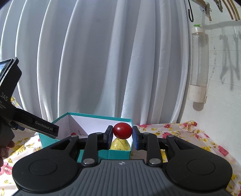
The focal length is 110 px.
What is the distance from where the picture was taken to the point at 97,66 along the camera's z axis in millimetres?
514

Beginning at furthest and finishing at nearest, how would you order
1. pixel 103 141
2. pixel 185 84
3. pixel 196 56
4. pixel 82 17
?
pixel 185 84, pixel 196 56, pixel 82 17, pixel 103 141

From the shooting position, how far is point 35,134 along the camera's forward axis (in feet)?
1.323

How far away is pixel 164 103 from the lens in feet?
2.120

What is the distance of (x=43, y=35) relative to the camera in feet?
1.198

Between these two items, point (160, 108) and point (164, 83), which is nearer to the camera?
point (164, 83)

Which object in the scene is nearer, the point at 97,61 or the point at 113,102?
the point at 97,61

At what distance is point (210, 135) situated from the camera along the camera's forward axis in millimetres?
420

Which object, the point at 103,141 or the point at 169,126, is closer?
the point at 103,141

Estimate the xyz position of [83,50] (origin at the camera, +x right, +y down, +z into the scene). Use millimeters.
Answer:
(-180, -237, 464)

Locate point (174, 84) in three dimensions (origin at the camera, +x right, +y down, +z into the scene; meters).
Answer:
(0.320, -0.106, 0.626)

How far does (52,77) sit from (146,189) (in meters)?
0.578

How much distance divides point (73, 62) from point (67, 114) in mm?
238

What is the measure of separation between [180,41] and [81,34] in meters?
0.568

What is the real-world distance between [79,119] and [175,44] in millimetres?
662

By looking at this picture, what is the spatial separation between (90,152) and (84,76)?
49.5cm

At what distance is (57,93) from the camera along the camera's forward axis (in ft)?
1.657

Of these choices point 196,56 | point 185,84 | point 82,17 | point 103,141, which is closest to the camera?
point 103,141

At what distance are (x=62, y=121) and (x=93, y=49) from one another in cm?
35.3

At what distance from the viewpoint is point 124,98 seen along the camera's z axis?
583mm

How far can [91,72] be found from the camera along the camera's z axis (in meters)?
0.514

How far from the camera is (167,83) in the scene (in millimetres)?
613

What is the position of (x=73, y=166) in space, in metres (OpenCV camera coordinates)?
(-0.026, 0.035, 0.049)
